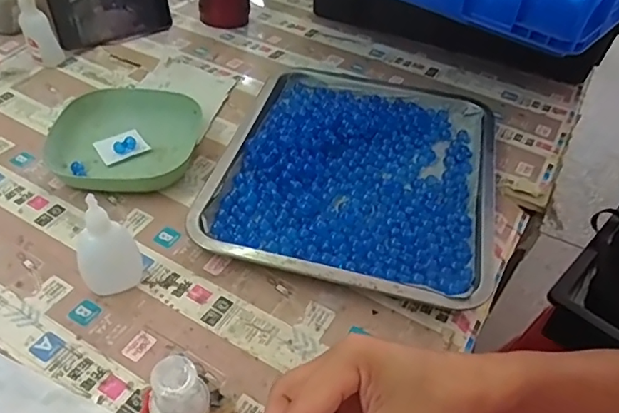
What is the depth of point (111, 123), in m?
0.52
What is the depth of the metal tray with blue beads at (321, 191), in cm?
52.9
